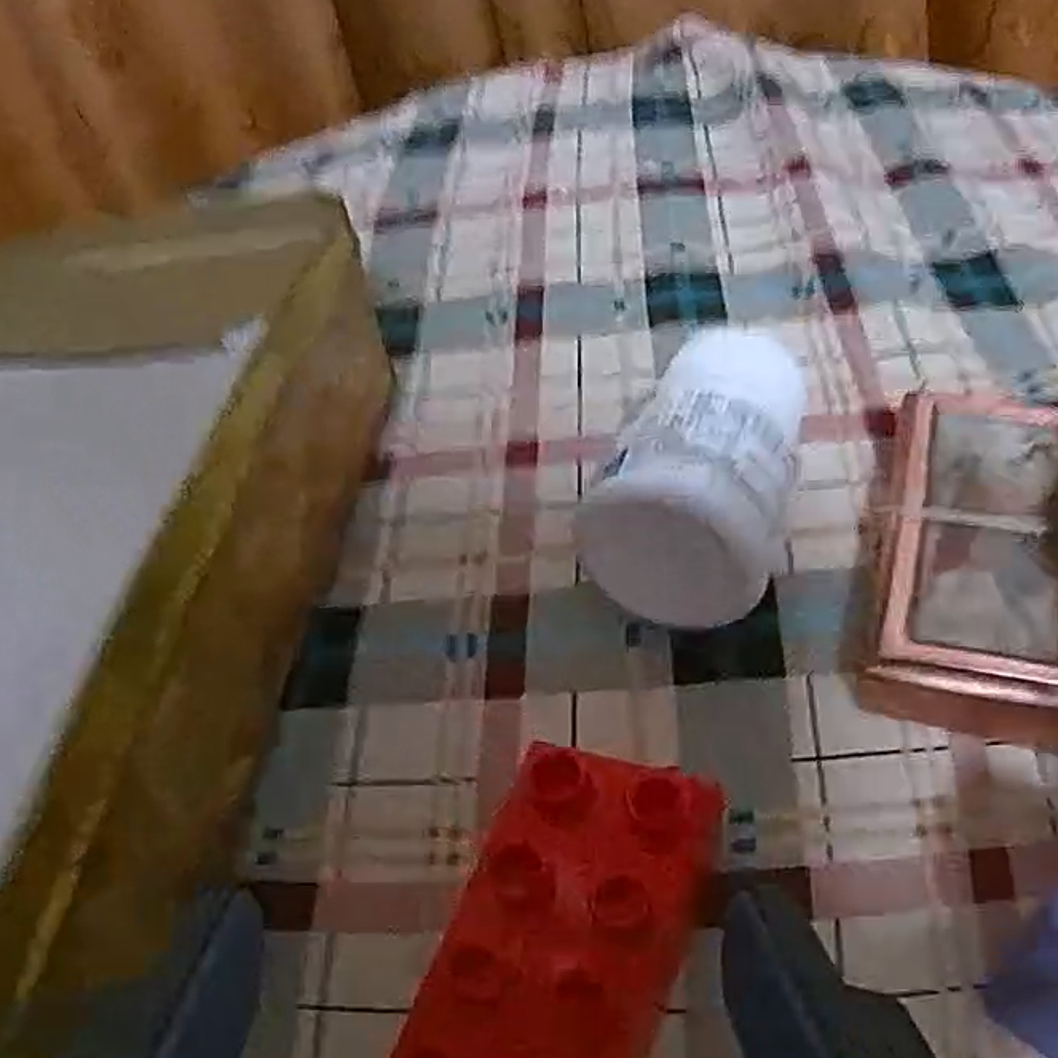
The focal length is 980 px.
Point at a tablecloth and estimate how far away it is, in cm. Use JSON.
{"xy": [795, 219], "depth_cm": 24.9}
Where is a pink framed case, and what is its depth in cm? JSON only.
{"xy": [980, 560], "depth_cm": 15.7}
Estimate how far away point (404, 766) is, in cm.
17.8
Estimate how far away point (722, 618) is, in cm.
17.2
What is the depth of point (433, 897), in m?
0.160
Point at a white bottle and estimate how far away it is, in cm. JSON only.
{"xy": [699, 482], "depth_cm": 15.7}
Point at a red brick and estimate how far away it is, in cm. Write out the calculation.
Pixel: (549, 966)
Edge pixels: (452, 913), (666, 1007)
Apparent size = sqrt((666 - 452)**2 + (1007 - 913)**2) = 234 px
Real size ~ 3.3 cm
Distance from the camera = focal length * real size / apparent size = 980 * 3.3 / 234 = 13.8 cm
